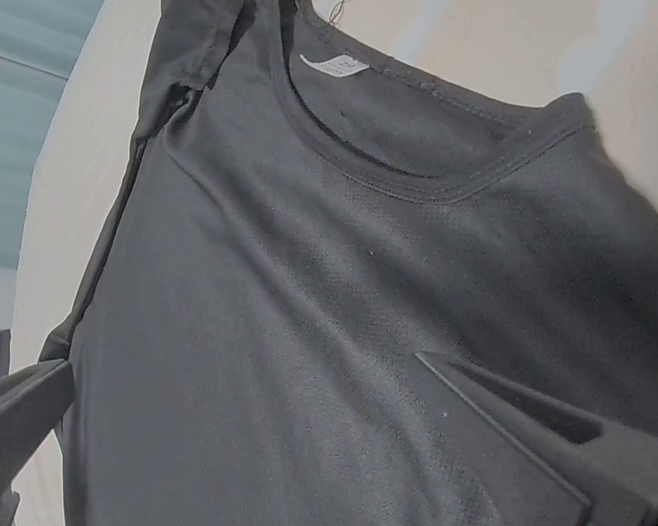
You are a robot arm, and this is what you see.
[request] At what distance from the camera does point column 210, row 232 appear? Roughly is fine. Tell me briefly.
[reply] 23 cm or so.
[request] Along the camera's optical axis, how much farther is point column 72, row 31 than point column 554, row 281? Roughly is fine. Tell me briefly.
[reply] The gap is 95 cm.
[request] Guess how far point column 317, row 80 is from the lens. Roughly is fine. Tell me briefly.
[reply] Estimated at 18 cm.
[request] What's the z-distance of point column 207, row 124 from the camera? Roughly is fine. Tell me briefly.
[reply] Estimated at 24 cm.
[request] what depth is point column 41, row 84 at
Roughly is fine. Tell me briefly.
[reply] Its depth is about 117 cm.
